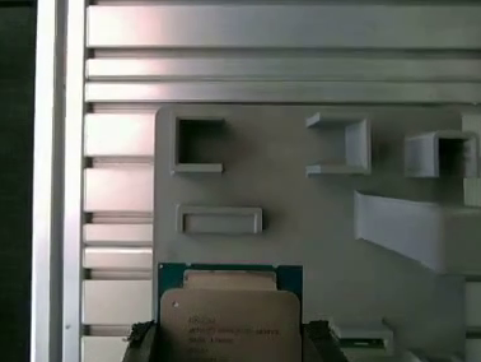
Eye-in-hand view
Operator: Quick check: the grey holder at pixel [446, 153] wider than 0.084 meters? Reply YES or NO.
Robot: NO
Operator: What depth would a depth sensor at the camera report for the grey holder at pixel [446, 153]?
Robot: 0.336 meters
